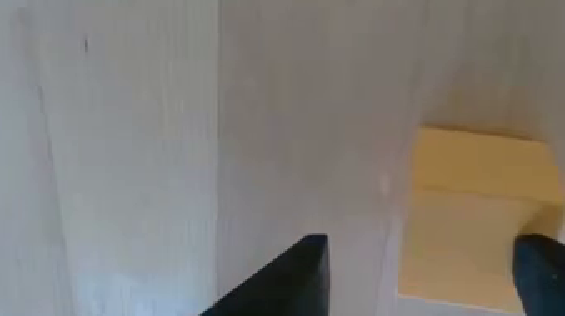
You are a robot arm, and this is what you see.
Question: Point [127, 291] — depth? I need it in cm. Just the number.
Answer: 16.3

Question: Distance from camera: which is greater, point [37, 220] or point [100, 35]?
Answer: point [37, 220]

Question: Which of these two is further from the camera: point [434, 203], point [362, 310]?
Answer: point [362, 310]

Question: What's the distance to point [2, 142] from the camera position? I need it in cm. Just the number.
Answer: 15.0

